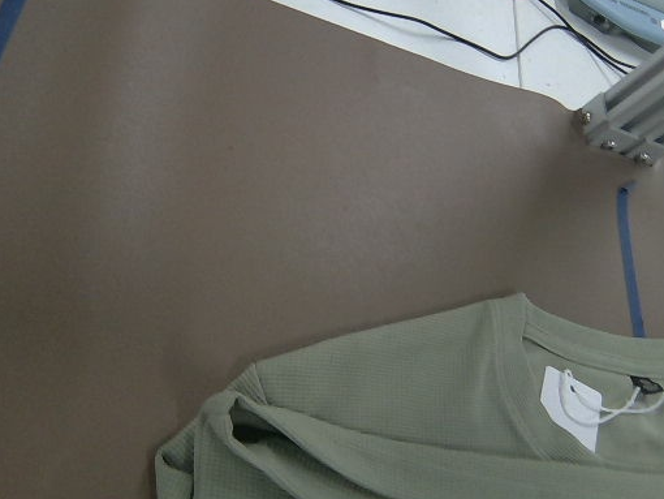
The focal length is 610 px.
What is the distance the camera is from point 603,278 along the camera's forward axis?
1.288 feet

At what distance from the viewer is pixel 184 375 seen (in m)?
0.270

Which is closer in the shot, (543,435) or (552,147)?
(543,435)

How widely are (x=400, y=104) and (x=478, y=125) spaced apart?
59mm

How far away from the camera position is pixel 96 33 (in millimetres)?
322

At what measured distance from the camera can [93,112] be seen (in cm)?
30.3

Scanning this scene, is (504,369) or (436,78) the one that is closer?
(504,369)

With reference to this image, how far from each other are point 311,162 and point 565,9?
51.2 centimetres

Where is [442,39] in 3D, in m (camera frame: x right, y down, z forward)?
(0.109, -0.207, 0.593)

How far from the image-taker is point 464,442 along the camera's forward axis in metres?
0.308

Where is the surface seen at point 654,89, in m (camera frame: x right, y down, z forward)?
(0.207, -0.103, 0.382)

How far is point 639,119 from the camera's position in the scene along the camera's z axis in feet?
1.345

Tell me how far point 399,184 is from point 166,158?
0.439ft

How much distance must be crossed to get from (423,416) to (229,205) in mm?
145

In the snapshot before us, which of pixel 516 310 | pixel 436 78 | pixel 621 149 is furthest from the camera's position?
pixel 621 149

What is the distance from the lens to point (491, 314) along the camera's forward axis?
13.60 inches

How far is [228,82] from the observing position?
342 mm

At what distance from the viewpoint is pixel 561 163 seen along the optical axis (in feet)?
1.382

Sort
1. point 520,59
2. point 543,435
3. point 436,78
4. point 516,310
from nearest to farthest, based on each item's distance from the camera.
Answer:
point 543,435
point 516,310
point 436,78
point 520,59

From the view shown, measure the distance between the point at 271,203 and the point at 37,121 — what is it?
11.8 cm

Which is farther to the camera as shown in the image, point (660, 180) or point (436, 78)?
point (660, 180)

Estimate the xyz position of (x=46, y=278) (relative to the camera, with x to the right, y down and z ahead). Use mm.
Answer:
(-123, 12, 264)

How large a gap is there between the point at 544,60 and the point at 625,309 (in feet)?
1.157
